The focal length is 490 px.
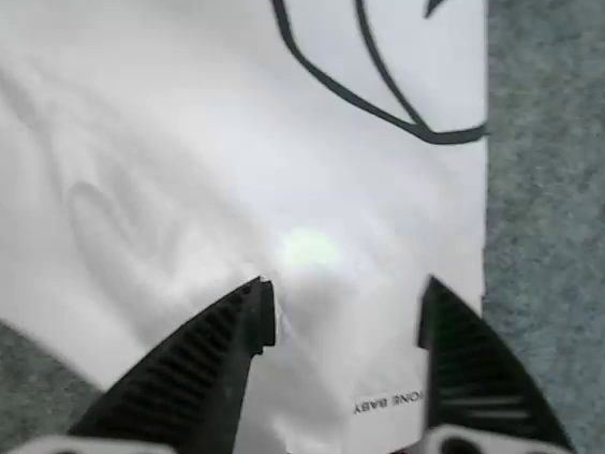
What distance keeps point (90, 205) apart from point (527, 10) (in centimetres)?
14.6

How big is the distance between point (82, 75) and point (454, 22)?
4.26 inches

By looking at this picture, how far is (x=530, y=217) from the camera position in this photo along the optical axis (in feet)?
0.569

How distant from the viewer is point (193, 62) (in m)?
0.140

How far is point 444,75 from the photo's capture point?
0.490 ft

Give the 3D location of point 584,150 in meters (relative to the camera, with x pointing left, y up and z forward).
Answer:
(-0.095, 0.026, 0.165)

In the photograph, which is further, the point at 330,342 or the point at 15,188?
the point at 330,342

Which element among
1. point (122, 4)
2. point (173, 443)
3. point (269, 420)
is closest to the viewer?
point (173, 443)

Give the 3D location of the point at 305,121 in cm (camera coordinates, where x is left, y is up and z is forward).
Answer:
(-0.1, 3.3, 15.1)

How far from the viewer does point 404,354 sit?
7.50 inches

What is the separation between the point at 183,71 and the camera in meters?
0.141

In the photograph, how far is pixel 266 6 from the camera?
136 mm

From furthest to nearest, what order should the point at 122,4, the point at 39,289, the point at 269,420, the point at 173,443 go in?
the point at 269,420
the point at 39,289
the point at 122,4
the point at 173,443

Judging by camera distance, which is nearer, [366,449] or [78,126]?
[78,126]

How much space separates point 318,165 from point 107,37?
0.232ft

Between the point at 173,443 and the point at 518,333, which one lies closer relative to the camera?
the point at 173,443

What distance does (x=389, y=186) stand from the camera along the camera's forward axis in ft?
0.533

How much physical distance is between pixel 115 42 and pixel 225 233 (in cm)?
6.5

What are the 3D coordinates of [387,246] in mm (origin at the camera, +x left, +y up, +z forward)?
(-30, -7, 172)

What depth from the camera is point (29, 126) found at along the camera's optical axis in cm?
14.3

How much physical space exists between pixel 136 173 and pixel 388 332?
0.107 meters

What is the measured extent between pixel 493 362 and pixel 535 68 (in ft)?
0.331

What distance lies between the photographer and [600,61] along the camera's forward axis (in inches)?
6.04
